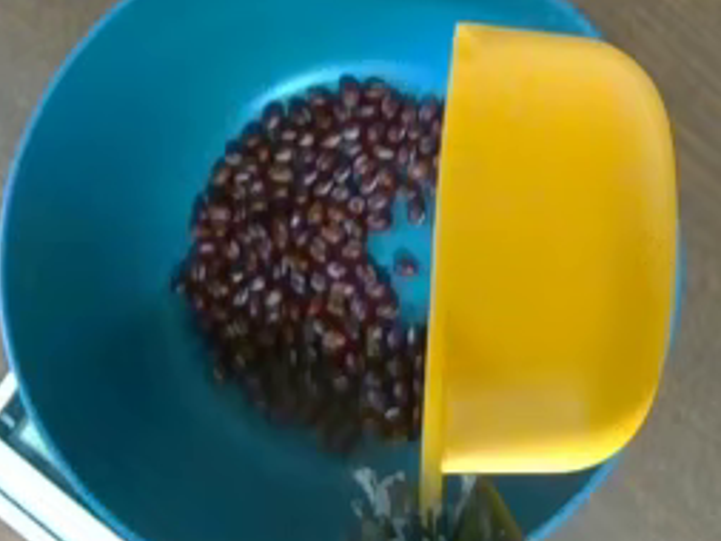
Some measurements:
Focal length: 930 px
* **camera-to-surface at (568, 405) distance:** 3.7in
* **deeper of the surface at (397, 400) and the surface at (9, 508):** the surface at (9, 508)
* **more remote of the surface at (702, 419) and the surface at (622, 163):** the surface at (702, 419)
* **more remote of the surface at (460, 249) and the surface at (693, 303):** the surface at (693, 303)
